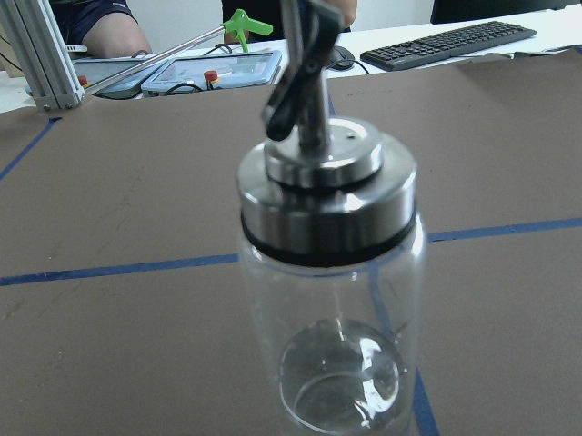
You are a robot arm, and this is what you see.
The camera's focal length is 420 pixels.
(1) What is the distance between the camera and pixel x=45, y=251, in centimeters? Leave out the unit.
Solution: 36.7
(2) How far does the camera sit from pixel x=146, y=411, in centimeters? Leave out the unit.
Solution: 23.9
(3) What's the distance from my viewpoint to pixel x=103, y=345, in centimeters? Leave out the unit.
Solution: 27.9
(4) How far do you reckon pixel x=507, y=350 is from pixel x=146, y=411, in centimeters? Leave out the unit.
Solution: 21.4
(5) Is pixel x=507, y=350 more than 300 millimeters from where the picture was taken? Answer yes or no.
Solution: No.
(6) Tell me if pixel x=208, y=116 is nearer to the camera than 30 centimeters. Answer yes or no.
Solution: No.
